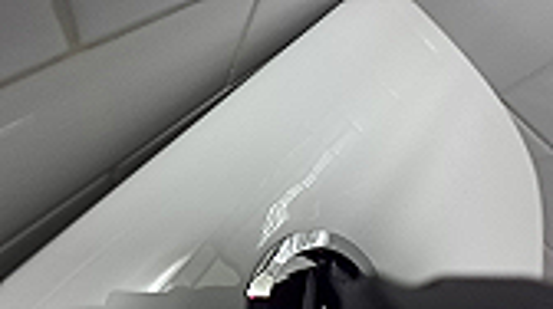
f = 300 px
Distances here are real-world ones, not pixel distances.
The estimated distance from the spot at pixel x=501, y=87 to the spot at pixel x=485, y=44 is 4.5 cm.
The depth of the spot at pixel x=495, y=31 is 24.5 cm.
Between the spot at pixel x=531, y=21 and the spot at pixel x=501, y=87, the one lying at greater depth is the spot at pixel x=501, y=87.
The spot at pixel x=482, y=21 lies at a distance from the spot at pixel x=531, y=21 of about 3.3 cm.
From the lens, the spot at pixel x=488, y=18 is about 24.3 cm away.
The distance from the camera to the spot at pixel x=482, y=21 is 24.6 cm.
